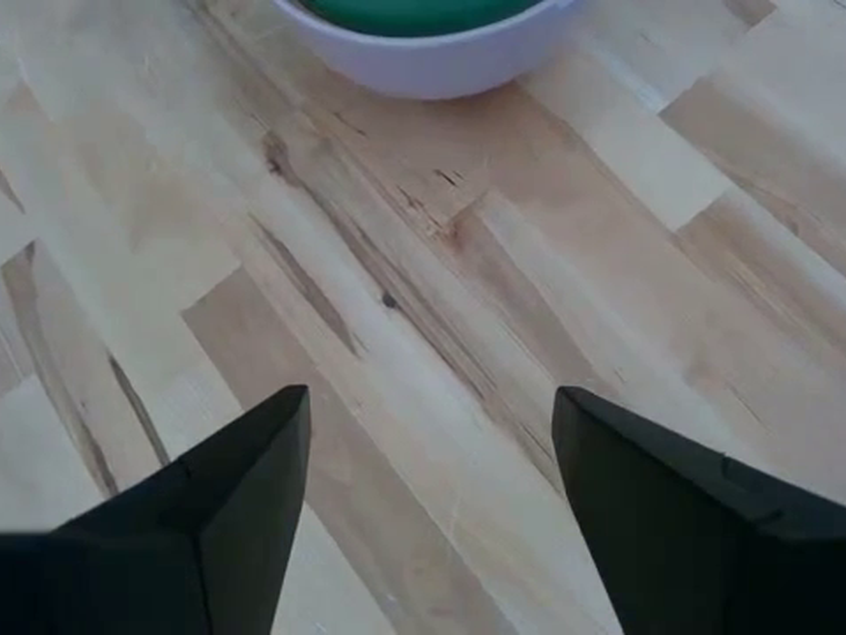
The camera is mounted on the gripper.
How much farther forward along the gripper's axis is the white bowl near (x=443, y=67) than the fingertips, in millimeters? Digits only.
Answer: 167
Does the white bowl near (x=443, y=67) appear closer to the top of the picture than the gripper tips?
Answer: yes
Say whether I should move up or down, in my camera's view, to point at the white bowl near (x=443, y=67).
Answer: up
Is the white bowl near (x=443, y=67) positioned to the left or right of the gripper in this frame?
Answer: right
